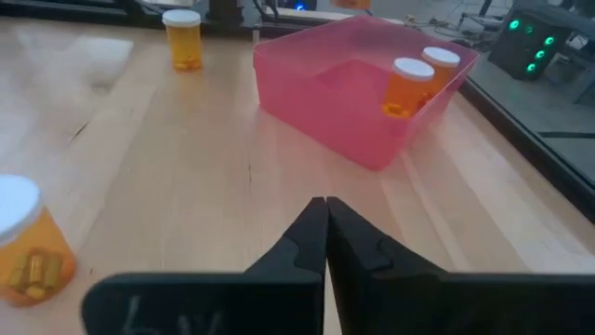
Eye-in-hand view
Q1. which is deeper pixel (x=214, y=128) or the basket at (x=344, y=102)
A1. pixel (x=214, y=128)

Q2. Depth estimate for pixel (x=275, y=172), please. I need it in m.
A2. 0.285 meters

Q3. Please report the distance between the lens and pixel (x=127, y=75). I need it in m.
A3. 0.386 meters

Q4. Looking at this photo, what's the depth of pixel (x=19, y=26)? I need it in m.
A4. 0.454 meters

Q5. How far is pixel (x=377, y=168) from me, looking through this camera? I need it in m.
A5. 0.301 meters

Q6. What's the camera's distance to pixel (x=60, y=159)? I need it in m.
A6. 0.261 meters

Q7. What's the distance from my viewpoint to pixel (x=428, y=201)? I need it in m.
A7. 0.282 meters

